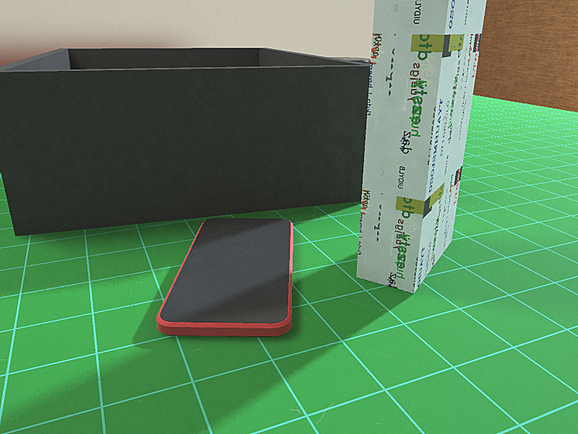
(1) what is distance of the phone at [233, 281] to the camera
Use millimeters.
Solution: 284
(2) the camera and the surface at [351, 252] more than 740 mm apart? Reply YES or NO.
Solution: NO.
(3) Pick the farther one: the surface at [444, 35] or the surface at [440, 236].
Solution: surface at [440, 236]
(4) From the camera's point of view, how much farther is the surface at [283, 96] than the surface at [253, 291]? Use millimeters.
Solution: 113
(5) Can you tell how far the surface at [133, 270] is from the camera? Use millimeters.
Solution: 313
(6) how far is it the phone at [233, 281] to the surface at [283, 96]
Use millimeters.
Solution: 172
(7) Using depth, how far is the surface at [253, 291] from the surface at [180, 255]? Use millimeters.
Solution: 84
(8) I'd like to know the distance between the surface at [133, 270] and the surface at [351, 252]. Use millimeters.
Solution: 150
